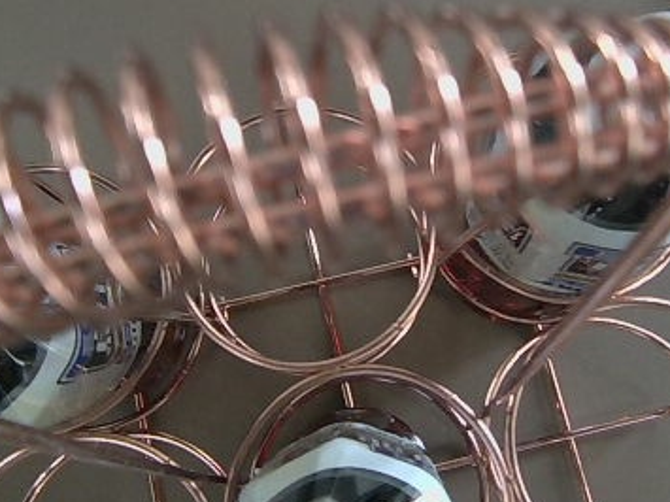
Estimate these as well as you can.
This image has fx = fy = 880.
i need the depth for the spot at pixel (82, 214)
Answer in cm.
7.1
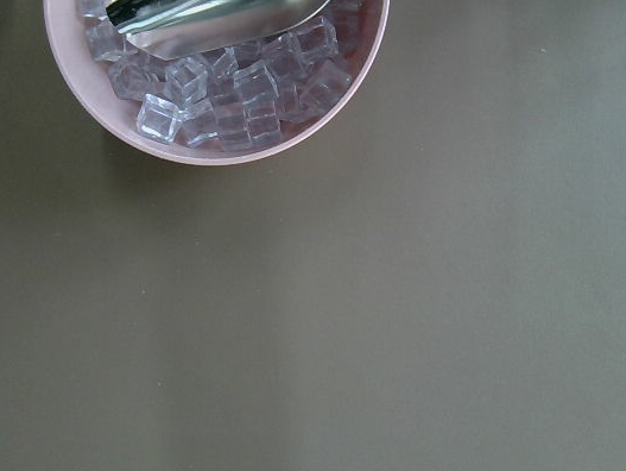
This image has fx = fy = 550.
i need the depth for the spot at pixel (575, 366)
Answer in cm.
40.5
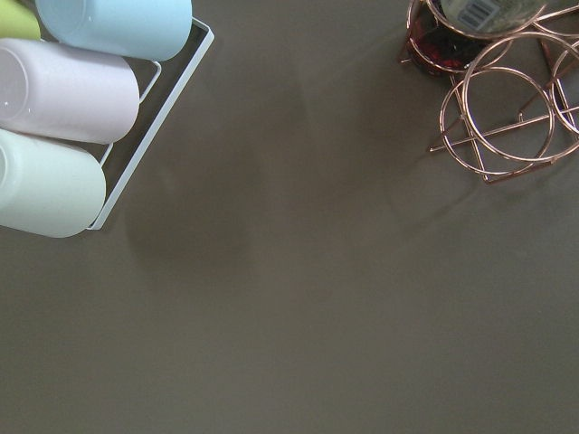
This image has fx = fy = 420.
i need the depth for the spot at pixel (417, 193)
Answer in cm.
39.0
